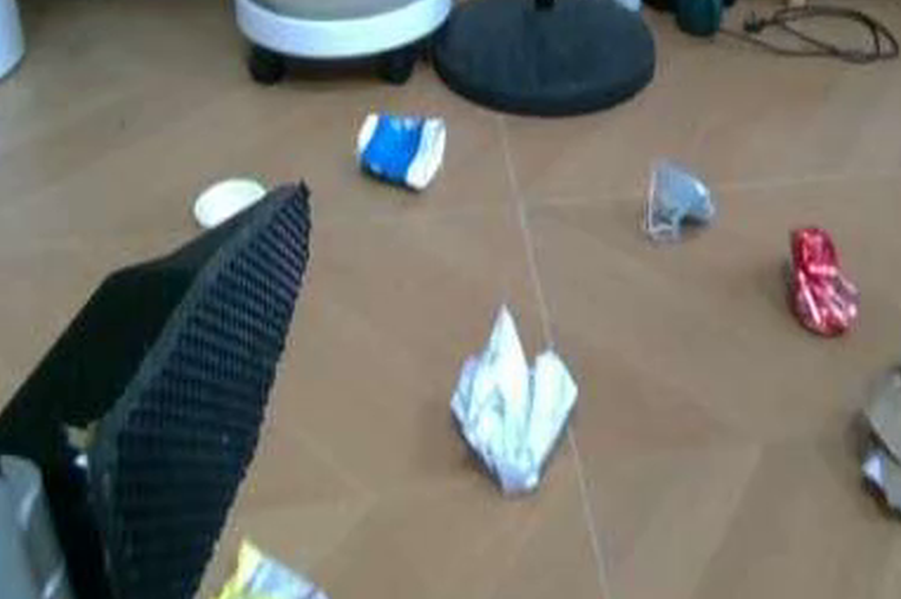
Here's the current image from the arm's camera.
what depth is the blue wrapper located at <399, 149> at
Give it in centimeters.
111.3 centimeters
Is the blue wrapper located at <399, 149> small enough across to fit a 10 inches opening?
yes
